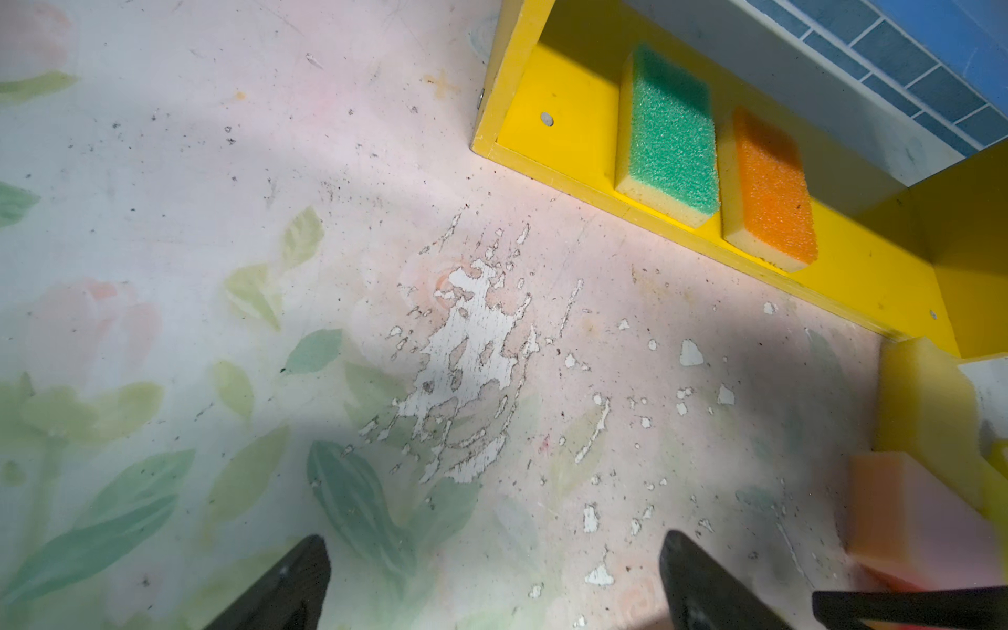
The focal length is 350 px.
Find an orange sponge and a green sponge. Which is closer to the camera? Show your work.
Orange sponge: pixel (772, 185), depth ≈ 26.8 cm
Green sponge: pixel (673, 136), depth ≈ 24.0 cm
Depths: 24.0 < 26.8
Closer: green sponge
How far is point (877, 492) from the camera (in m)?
0.239
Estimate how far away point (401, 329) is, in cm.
17.6
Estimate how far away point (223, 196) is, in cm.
16.5
